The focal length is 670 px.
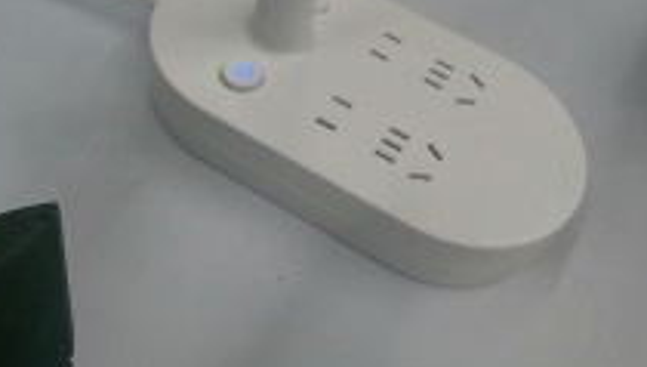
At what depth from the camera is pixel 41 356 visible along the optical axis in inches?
3.16

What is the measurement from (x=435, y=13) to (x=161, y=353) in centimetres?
21.3

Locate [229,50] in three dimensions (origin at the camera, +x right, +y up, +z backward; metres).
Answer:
(-0.036, 0.051, -0.254)

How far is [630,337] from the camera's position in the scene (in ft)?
0.814

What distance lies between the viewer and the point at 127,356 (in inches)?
8.38

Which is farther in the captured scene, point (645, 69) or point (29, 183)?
point (645, 69)

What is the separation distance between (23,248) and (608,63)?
32.0 centimetres

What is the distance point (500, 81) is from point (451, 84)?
22 millimetres

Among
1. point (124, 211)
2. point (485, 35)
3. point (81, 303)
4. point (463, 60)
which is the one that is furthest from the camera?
point (485, 35)

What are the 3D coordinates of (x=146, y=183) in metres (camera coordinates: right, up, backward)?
(-0.067, 0.000, -0.251)

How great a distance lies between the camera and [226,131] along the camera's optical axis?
23.8cm

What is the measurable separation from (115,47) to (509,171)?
0.172 meters

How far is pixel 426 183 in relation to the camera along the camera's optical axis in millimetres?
234

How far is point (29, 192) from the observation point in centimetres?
24.0

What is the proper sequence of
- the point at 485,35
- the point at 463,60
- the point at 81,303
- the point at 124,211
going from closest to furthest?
the point at 81,303 → the point at 124,211 → the point at 463,60 → the point at 485,35

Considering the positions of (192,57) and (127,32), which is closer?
(192,57)

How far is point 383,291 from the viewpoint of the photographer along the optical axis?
0.792 feet

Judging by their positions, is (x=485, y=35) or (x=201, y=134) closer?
(x=201, y=134)

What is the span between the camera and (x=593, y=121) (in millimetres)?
309

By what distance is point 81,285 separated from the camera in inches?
8.80

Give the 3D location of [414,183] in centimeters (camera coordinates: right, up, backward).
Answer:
(3.2, 0.0, -23.3)

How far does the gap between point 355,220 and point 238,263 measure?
0.146ft
